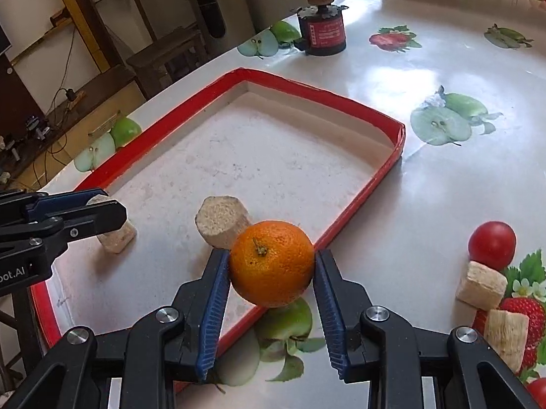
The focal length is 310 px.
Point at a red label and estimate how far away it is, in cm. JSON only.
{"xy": [329, 32], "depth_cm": 34.3}
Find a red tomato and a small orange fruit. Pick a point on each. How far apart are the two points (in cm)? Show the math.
Red tomato: pixel (491, 245), depth ≈ 14.2 cm
Small orange fruit: pixel (271, 261), depth ≈ 11.0 cm
Difference across the image ≈ 13.1 cm
Depth difference = 14.2 - 11.0 = 3.2 cm
Distance = sqrt(difference across the image^2 + depth difference^2) = sqrt(13.1^2 + 3.2^2) = 13.5 cm
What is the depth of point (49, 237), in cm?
12.0
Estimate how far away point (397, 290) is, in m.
0.166
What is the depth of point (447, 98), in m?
0.263
